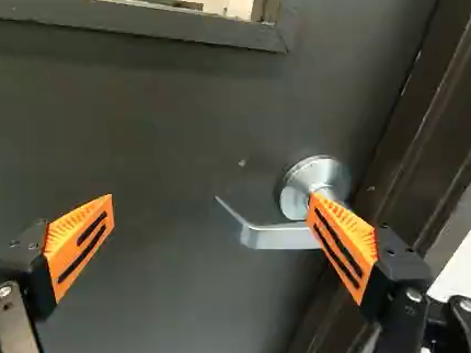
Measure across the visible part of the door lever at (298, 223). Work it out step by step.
True span: about 7.8 cm
Edges: (280, 181), (309, 249)
Span in the image = sqrt((309 - 280)^2 + (249 - 181)^2) = 74 px
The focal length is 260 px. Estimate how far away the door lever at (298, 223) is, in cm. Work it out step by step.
Depth = focal length * true span / span in the image = 260 * 7.8 / 74 = 27.4 cm
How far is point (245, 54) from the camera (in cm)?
22.9
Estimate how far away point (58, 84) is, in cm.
21.3
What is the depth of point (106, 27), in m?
0.196
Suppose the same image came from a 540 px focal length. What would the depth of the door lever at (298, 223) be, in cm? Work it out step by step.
Depth = focal length * true span / span in the image = 540 * 7.8 / 74 = 56.9 cm
